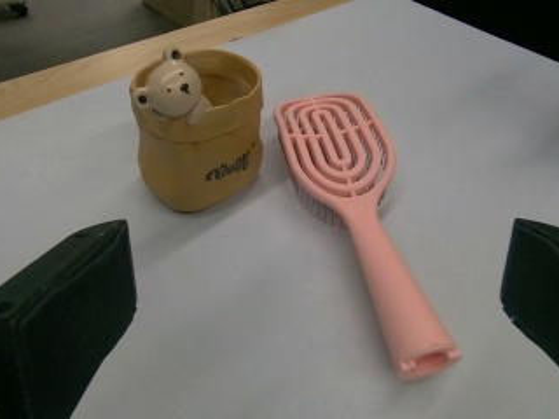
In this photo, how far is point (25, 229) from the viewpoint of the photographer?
0.779 feet

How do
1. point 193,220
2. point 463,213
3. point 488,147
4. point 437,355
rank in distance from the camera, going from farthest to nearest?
point 488,147
point 463,213
point 193,220
point 437,355

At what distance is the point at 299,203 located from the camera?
0.268 metres

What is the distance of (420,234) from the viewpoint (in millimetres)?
258

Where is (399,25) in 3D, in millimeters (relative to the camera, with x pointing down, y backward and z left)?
(-236, -482, -153)

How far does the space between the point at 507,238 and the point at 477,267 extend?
1.55 inches

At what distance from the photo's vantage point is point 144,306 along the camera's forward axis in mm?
210

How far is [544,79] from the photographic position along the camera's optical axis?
0.414 metres

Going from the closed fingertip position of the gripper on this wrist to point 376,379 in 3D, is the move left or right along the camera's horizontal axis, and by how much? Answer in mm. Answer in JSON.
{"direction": "right", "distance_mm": 40}

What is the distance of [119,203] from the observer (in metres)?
0.256

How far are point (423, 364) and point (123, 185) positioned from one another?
220mm

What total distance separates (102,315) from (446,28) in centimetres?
54.3

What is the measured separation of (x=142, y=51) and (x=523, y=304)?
45.6 centimetres

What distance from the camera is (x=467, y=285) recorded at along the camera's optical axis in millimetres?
234

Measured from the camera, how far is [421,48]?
1.457 ft

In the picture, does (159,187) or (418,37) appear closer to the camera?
(159,187)

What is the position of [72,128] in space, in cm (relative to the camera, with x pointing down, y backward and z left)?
(-6.6, -30.4, 16.8)

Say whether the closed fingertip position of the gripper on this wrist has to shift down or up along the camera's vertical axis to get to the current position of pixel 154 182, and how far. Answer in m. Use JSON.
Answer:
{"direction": "up", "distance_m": 0.024}

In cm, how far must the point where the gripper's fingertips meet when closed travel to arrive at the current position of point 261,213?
14.9

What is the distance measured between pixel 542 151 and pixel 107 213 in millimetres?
357

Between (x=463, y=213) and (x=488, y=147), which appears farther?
(x=488, y=147)

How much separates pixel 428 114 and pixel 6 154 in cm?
35.5

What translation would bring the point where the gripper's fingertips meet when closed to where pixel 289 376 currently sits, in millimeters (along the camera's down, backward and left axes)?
(78, -78, 5)

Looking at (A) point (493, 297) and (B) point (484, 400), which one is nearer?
(B) point (484, 400)

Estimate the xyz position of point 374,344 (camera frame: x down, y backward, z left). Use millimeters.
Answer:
(73, -205, -51)

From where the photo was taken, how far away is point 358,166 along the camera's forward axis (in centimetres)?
25.1

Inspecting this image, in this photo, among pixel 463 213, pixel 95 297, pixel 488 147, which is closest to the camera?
pixel 95 297
